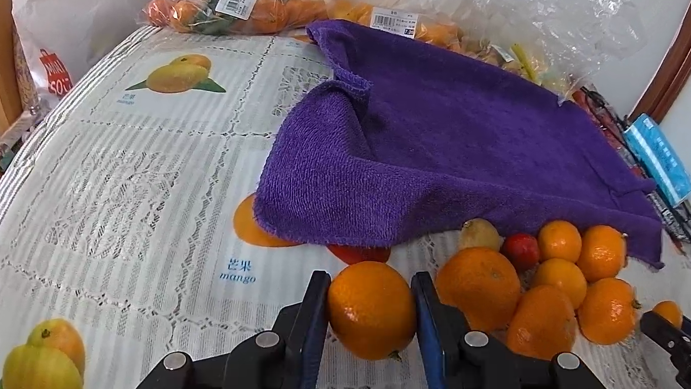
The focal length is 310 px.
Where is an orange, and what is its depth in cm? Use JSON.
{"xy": [372, 309], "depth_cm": 9.1}
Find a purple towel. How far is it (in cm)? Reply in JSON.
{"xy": [452, 143], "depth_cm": 23.3}
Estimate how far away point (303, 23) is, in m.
0.320
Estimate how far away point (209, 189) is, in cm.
15.2
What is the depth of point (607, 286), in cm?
14.6
